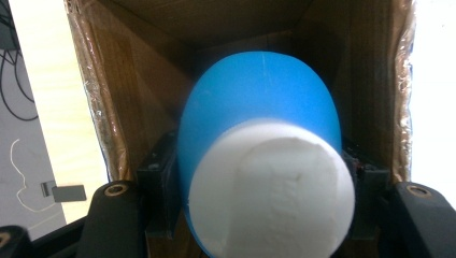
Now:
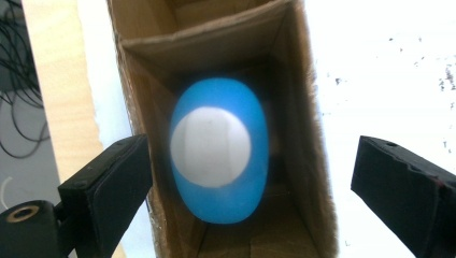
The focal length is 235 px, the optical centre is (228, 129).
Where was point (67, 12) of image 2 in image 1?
out of view
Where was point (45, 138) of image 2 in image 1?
hidden
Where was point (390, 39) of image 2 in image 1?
out of view
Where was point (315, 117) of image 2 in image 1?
[403, 121]
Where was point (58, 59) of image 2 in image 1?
[40, 13]
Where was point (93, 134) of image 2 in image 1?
[83, 106]
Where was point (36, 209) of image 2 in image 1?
on the gripper
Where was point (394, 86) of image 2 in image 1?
out of view
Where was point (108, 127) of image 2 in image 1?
hidden
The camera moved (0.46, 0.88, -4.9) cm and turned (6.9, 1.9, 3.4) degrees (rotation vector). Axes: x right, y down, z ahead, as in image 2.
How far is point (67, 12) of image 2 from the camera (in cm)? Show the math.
Match in image 1: out of view, so can't triangulate
Depth ≈ 30.2 cm
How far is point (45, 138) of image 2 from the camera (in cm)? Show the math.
Match in image 1: hidden, so can't triangulate
Depth ≈ 107.1 cm
